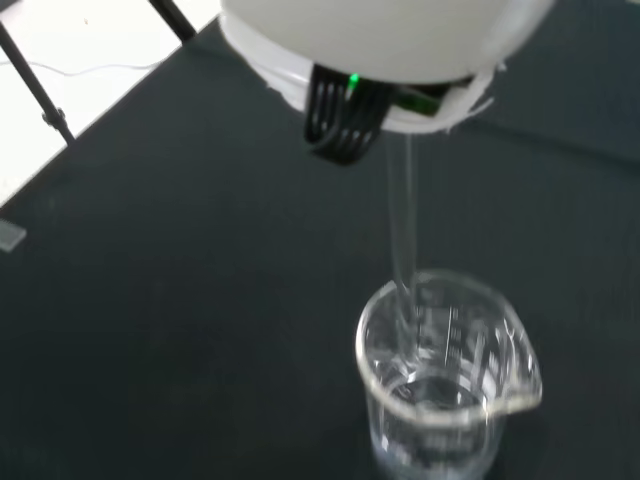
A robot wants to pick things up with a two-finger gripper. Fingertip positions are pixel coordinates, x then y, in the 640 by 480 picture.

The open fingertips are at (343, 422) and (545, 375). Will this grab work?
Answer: Yes

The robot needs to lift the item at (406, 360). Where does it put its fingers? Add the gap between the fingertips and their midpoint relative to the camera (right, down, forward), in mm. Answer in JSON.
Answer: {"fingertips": [[341, 361], [553, 390]], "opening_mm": 90, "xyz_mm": [52, 59, 266]}

